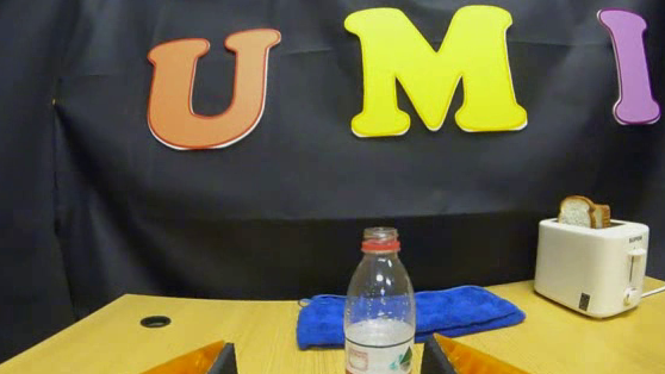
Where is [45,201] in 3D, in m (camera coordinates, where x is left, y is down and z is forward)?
(0.624, 0.036, 0.660)

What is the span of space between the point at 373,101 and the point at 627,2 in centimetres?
66.5

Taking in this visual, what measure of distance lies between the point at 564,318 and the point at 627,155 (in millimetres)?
423

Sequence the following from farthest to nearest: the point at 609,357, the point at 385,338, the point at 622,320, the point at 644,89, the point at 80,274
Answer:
the point at 80,274 → the point at 644,89 → the point at 622,320 → the point at 609,357 → the point at 385,338

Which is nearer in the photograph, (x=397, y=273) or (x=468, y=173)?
(x=397, y=273)

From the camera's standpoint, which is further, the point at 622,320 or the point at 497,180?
the point at 497,180

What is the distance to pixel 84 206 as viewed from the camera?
727 mm

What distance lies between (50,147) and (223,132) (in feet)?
1.389

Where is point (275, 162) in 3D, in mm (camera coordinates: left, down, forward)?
(103, -50, 686)

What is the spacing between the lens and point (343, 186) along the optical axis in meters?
0.668

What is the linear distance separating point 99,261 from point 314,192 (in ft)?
1.722

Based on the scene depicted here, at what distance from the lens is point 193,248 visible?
2.320 feet

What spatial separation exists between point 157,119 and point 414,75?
519mm

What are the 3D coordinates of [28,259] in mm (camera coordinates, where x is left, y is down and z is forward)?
(635, 169, 595)

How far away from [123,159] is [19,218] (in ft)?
0.914

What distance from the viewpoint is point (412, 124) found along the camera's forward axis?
0.669m

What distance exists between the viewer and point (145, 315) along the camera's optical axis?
57.8cm

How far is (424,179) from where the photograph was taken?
0.660 m

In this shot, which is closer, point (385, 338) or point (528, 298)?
point (385, 338)

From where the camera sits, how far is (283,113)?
693 millimetres

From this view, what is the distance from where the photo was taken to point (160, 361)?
1.344ft

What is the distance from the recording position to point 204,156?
70.4 centimetres

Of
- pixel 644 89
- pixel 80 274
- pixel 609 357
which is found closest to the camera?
pixel 609 357
